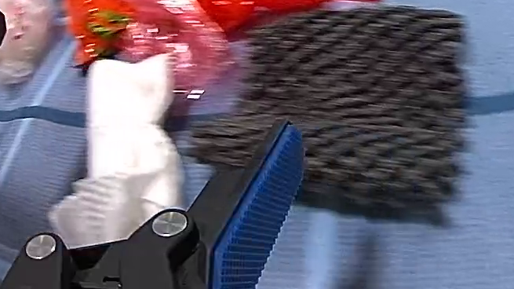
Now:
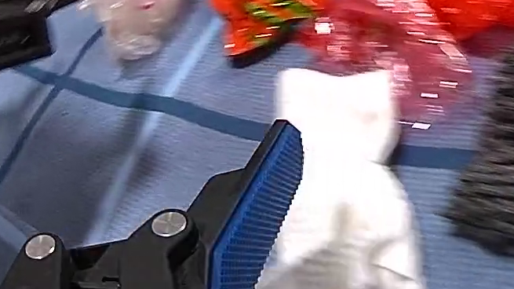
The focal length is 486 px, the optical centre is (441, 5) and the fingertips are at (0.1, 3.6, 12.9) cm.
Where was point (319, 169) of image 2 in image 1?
[112, 135]
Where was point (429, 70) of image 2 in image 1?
[200, 50]
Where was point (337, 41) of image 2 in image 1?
[142, 39]
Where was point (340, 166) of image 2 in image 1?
[127, 130]
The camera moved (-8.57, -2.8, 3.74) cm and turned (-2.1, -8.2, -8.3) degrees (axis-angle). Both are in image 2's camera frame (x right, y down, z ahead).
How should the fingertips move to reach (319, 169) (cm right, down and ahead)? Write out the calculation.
In image 1: (112, 135)
Lens distortion: too large to triangulate
Estimated depth ≈ 15.5 cm
Right of the camera ≈ -4.2 cm
Down from the camera ≈ 5.6 cm
From the fingertips = (right, down, depth) - fingertips = (-4.2, 5.6, 15.5) - (0.1, 3.6, 12.9) = (-4.3, 2.0, 2.6) cm
If I closed now, would that point be between the fingertips? no
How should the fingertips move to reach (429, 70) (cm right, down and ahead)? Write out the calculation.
In image 1: (200, 50)
Lens distortion: too large to triangulate
Estimated depth ≈ 20.0 cm
Right of the camera = (x - centre x) * depth / focal length = (429 - 441) * 20.0 / 486 = -0.5 cm
Down from the camera = (y - centre y) * depth / focal length = (70 - 5) * 20.0 / 486 = 2.7 cm
From the fingertips = (right, down, depth) - fingertips = (-0.5, 2.7, 20.0) - (0.1, 3.6, 12.9) = (-0.6, -0.9, 7.1) cm
If I closed now, would that point be between the fingertips? no
